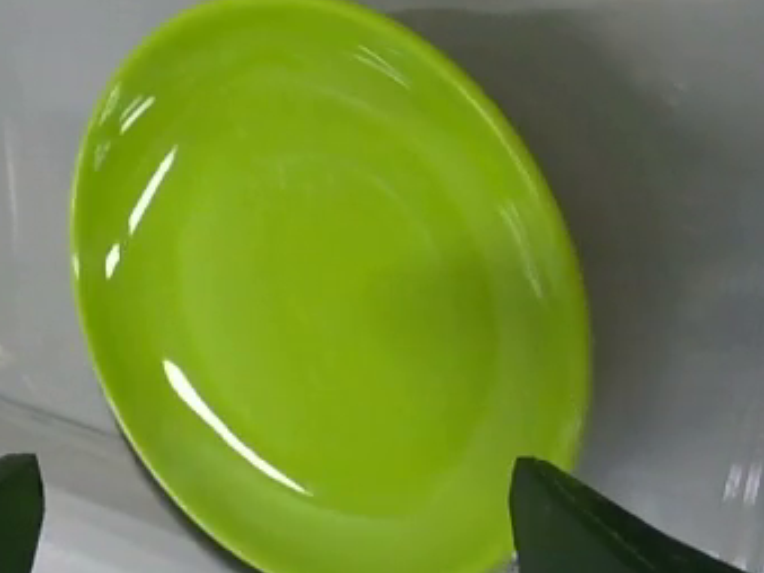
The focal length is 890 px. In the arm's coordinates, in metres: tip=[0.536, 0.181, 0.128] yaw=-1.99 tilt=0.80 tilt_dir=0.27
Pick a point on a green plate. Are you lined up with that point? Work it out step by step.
Green plate: pixel (334, 303)
Spot straight below the gripper: (462, 366)
Error right in the picture ≈ -0.035 m
Error up in the picture ≈ 0.011 m
Picture right, in the arm's axes = (cos(yaw), sin(yaw)) = (cos(-1.99), sin(-1.99)) = (-0.407, -0.913)
Picture up, in the arm's axes = (-sin(yaw), cos(yaw)) = (0.913, -0.407)
Move = error right × picture right + error up × picture up = -0.035 × (-0.407, -0.913) + 0.011 × (0.913, -0.407) = (0.024, 0.027) m
New position = tip + move = (0.536, 0.181) + (0.024, 0.027) = (0.560, 0.208) m
Length of the move = √(0.024² + 0.027²) = 0.036 m
Lined up (within 0.02 m)? 0.036 ≥ 0.02, so no
